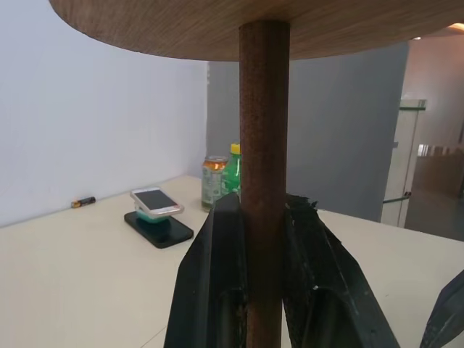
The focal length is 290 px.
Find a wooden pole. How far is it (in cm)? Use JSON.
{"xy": [264, 40], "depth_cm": 7.5}
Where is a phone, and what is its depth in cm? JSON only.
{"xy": [156, 204], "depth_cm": 46.5}
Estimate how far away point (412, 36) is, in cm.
9.3
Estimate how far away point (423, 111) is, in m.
0.865
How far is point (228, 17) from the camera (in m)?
0.074
